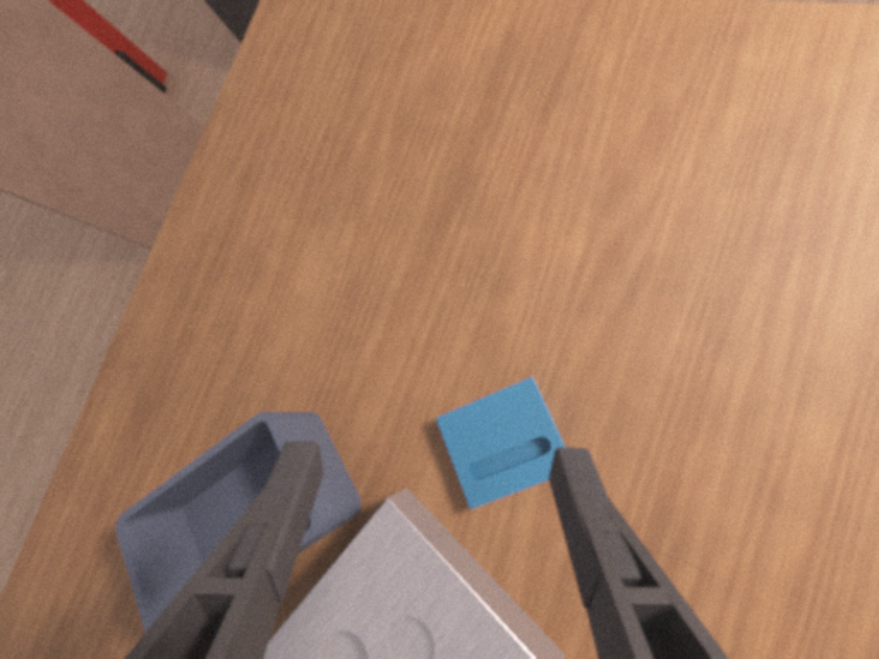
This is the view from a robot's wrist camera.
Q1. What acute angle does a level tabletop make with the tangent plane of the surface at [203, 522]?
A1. 0 degrees

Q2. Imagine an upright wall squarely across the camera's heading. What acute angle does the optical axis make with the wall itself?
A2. 19 degrees

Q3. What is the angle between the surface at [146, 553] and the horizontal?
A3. 90 degrees

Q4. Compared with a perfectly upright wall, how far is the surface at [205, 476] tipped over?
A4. 1 degree

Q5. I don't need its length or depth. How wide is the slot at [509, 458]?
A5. 0.011 metres

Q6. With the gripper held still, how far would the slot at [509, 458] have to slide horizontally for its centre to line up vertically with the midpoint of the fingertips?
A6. 0.016 metres

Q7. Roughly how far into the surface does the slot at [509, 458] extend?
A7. 0.008 metres

